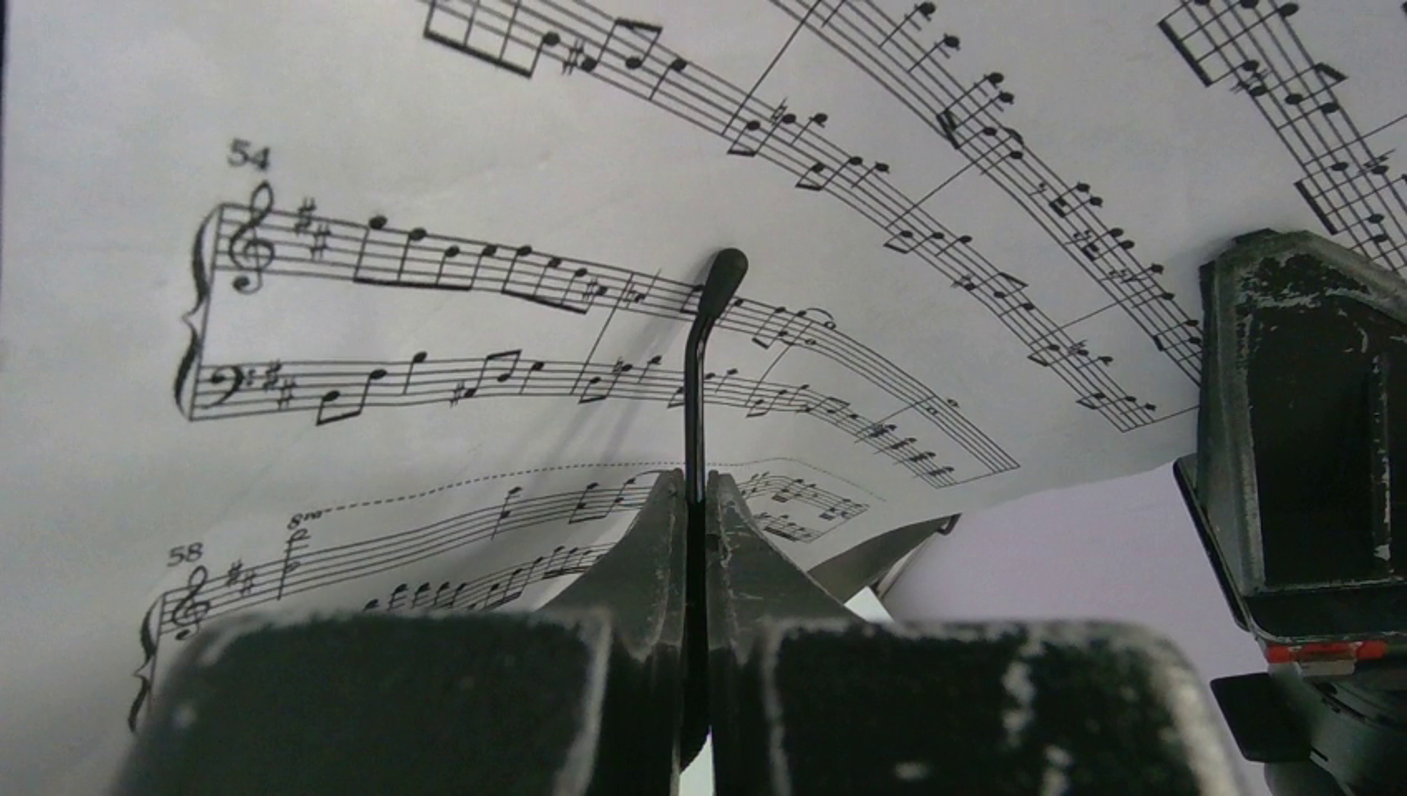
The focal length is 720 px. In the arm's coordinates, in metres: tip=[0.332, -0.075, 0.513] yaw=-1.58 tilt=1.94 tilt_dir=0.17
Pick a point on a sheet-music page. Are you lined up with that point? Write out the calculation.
Sheet-music page: pixel (374, 211)
Going straight down, the gripper lands at: (701, 490)
Error right in the picture ≈ -0.065 m
Error up in the picture ≈ -0.031 m (measured parallel to the ground, though from here the point appears above the landing spot)
Picture right, in the arm's axes = (cos(yaw), sin(yaw)) = (cos(-1.58), sin(-1.58)) = (-0.009, -1.000)
Picture up, in the arm's axes = (-sin(yaw), cos(yaw)) = (1.000, -0.009)
Move = error right × picture right + error up × picture up = -0.065 × (-0.009, -1.000) + (-0.031) × (1.000, -0.009) = (-0.030, 0.065) m
Goal = tip + move = (0.332, -0.075) + (-0.030, 0.065) = (0.302, -0.010) m
Length of the move = √((-0.030)² + 0.065²) = 0.072 m
Lined up (within 0.02 m)? 0.072 ≥ 0.02, so no
